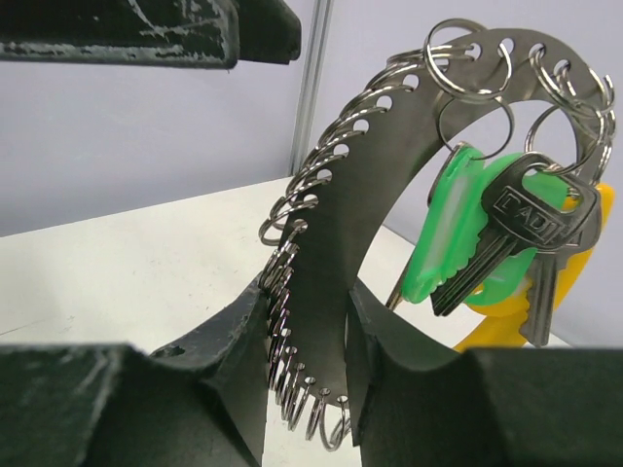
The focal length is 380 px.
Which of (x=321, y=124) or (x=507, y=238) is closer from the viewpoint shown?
(x=507, y=238)

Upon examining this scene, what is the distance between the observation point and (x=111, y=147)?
671mm

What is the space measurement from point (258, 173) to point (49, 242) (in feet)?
1.57

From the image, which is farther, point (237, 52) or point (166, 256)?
point (166, 256)

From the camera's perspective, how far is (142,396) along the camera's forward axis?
0.04m

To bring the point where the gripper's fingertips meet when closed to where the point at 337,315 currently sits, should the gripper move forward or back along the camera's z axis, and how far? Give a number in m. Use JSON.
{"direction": "back", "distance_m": 0.032}

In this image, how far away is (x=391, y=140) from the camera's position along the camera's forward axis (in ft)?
0.32

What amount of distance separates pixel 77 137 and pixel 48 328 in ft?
1.10

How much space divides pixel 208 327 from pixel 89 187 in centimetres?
70.8

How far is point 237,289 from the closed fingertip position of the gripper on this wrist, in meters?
0.43

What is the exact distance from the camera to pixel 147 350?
0.45 meters

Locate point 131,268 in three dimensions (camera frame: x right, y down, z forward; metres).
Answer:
(-0.270, 0.048, 0.563)

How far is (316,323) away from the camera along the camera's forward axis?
11.8cm

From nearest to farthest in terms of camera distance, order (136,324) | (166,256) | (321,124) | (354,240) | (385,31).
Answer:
(354,240) < (136,324) < (166,256) < (385,31) < (321,124)

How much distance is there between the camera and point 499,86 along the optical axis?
9.1 centimetres

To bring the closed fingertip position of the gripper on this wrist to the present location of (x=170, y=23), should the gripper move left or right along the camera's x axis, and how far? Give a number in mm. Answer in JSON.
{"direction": "left", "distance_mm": 30}

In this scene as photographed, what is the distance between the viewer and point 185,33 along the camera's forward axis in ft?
0.28

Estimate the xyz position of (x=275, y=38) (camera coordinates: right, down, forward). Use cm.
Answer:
(-1.3, -6.7, 12.7)

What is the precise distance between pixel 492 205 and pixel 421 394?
69 mm

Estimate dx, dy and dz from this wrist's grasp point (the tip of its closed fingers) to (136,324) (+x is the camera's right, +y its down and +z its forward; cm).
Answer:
(-22.2, 9.4, 32.9)

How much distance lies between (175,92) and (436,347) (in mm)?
739

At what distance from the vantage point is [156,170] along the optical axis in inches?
29.54

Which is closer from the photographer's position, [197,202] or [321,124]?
[197,202]

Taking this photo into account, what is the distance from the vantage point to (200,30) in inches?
3.30

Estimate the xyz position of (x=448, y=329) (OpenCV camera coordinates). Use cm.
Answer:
(20.6, 14.2, 57.4)

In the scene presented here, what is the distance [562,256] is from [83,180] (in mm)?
745

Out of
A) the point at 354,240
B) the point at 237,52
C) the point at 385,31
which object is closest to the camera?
the point at 237,52
